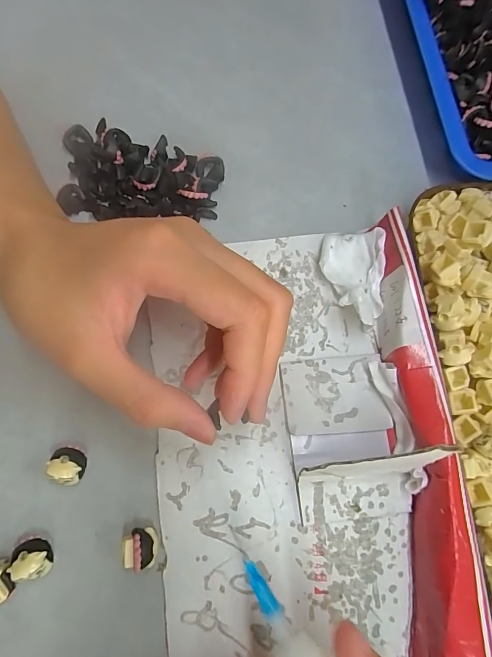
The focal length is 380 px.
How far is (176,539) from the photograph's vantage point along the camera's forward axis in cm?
17.5

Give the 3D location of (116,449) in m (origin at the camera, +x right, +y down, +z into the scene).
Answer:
(-0.063, 0.059, 0.186)

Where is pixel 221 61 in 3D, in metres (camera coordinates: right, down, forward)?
(-0.015, -0.169, 0.244)

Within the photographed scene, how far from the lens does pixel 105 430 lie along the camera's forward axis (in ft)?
0.62

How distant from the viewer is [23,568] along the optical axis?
0.16 meters

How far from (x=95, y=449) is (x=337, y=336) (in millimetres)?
133

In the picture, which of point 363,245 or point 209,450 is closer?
point 209,450

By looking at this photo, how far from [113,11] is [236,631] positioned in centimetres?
35.8

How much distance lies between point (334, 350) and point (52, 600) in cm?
17.2

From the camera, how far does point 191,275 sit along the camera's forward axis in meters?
0.13

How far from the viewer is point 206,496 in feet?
0.59

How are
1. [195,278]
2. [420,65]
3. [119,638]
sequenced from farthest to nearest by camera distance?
[420,65]
[119,638]
[195,278]

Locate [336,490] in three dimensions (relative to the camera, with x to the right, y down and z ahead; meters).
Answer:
(0.042, 0.076, 0.180)

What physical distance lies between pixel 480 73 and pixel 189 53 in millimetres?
177

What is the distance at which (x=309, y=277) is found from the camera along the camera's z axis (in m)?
0.21

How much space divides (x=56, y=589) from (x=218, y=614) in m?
0.07

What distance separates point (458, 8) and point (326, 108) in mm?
90

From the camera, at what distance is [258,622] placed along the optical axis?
168 mm

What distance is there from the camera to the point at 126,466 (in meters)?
0.18

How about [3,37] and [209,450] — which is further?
[3,37]

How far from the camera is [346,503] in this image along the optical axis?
17.9 cm

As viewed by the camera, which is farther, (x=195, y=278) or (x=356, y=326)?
(x=356, y=326)

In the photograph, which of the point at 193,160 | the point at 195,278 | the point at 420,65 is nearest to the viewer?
the point at 195,278
